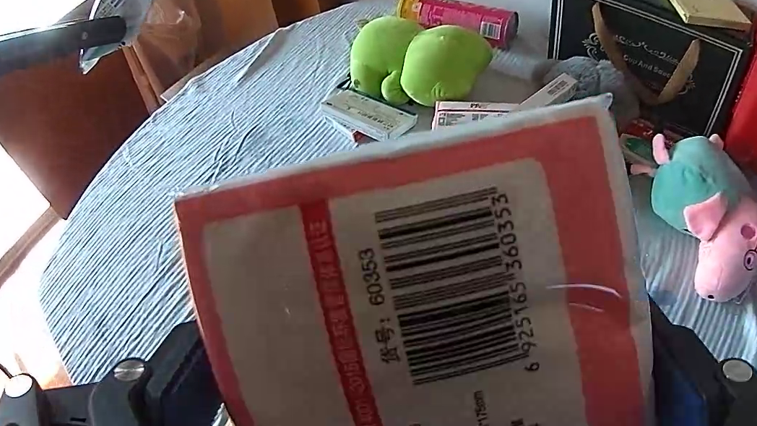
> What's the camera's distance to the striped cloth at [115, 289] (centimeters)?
47.2 centimeters.
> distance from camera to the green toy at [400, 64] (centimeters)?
The depth is 62.4 centimeters.
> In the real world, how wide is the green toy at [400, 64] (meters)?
0.102 meters or so.
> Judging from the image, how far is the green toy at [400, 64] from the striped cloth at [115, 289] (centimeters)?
Around 51.8 centimeters, point to point.
